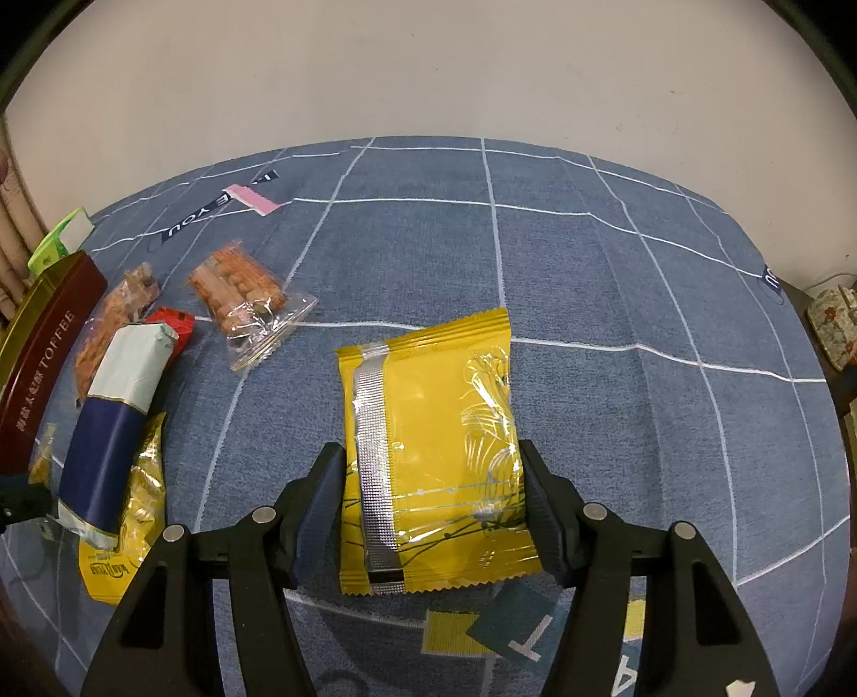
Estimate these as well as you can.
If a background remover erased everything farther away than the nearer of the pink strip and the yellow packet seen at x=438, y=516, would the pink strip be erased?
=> yes
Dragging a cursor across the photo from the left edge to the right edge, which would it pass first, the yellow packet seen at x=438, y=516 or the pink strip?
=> the pink strip
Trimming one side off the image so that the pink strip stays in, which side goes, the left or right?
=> right
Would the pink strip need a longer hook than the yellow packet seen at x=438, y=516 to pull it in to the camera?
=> yes
